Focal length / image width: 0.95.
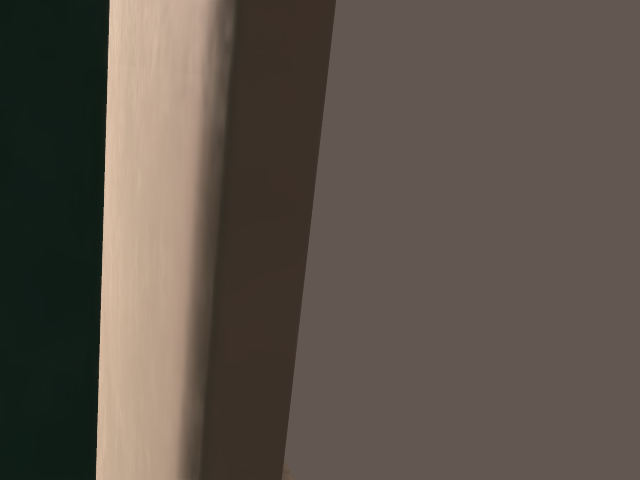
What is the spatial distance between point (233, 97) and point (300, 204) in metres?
0.075

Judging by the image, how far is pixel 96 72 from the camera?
13.90 inches

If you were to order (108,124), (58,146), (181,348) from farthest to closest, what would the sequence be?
1. (108,124)
2. (181,348)
3. (58,146)

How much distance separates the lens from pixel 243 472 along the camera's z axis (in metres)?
0.406

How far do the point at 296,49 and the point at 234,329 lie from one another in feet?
0.559

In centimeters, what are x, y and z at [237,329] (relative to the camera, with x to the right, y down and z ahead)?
(-5.1, 5.5, 37.6)

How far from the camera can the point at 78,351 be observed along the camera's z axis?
15.42 inches

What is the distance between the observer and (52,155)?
0.355 meters

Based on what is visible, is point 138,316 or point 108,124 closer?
point 138,316

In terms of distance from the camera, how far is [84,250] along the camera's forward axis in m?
0.376

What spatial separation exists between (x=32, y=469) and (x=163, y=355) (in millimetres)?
147

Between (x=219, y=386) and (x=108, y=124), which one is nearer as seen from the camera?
(x=219, y=386)

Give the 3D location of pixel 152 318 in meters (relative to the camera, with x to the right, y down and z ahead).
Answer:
(-0.161, 0.075, 0.585)

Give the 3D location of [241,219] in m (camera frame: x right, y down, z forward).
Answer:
(-0.046, -0.012, 0.358)

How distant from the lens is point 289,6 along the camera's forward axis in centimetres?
33.6

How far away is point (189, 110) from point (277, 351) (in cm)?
18.3

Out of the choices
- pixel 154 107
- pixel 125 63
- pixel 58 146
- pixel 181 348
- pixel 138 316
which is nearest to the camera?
pixel 58 146

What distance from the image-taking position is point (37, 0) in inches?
13.05

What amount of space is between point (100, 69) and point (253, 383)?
0.697ft

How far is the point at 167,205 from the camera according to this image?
515 mm

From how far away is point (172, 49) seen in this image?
499mm

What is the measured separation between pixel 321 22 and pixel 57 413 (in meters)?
0.297
